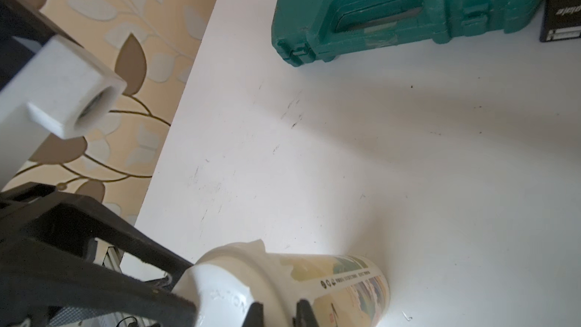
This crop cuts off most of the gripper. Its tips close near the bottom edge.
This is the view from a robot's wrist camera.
Along the approach axis only, how far from the fingertips to the green tool case seen at 352,4? Answer in m.

0.247 m.

What's the left-right and up-down distance between where the gripper is pointing and the green tool case seen at 352,4? Answer in m.

Right 0.078 m and up 0.121 m.

